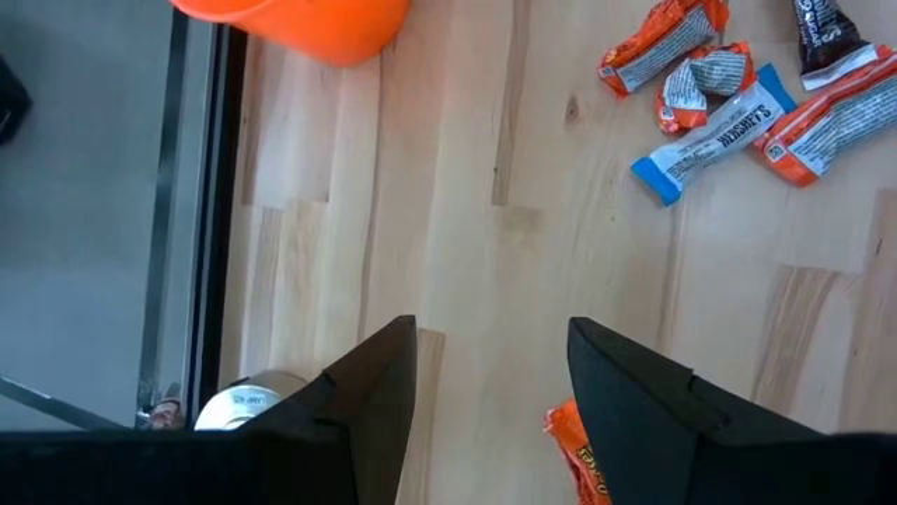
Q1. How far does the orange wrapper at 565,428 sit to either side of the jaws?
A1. right: 62 millimeters

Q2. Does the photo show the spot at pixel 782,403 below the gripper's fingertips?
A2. yes

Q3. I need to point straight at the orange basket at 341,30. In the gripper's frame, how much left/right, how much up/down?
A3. left: 83 millimeters and up: 93 millimeters

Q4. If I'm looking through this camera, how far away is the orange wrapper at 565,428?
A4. 289 millimeters

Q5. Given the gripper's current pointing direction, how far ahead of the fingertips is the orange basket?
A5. 227 millimeters

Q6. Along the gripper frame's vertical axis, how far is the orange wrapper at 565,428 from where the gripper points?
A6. down: 146 millimeters

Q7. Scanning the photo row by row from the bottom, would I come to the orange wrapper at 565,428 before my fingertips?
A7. yes

